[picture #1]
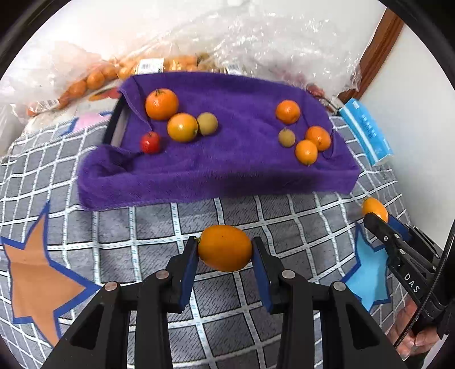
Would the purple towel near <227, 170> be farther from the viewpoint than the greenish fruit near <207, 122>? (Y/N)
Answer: N
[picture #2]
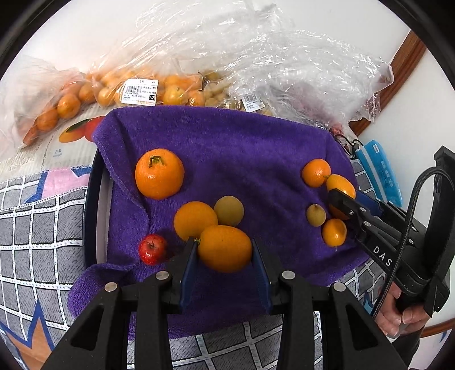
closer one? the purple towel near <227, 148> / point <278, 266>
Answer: point <278, 266>
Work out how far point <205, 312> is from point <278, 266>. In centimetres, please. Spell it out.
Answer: six centimetres
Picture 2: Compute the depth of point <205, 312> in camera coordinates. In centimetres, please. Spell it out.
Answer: ten centimetres
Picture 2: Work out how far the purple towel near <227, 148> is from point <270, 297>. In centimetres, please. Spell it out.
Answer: seventeen centimetres
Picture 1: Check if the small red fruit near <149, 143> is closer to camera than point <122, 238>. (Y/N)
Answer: N
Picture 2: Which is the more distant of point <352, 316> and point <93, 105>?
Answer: point <93, 105>
